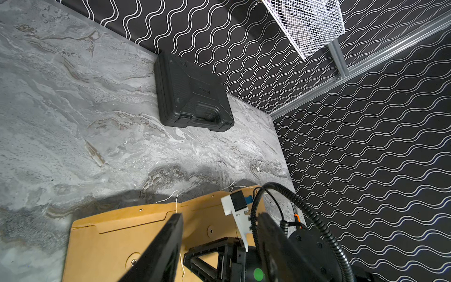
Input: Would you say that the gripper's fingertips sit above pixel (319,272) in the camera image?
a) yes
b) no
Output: a)
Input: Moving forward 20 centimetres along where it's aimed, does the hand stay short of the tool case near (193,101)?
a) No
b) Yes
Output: b)
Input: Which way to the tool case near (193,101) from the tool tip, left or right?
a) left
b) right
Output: a)
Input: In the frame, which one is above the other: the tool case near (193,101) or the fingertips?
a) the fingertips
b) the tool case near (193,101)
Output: b)
